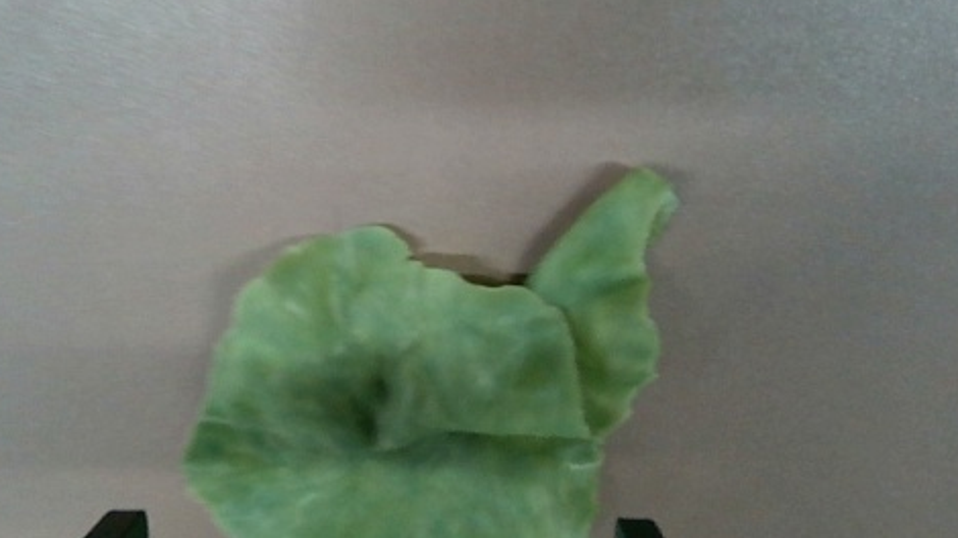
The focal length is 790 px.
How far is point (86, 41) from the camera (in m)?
0.183
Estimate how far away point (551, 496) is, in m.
0.204
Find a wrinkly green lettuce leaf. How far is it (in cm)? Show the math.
Location: (396, 451)
Edges: (188, 475), (644, 381)
Size in the image = √((644 - 188)² + (475 - 381)²) = 466 px
True size ≈ 12.2 cm
Distance = focal length × true size / size in the image = 790 × 12.2 / 466 = 20.7 cm
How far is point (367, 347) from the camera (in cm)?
19.6
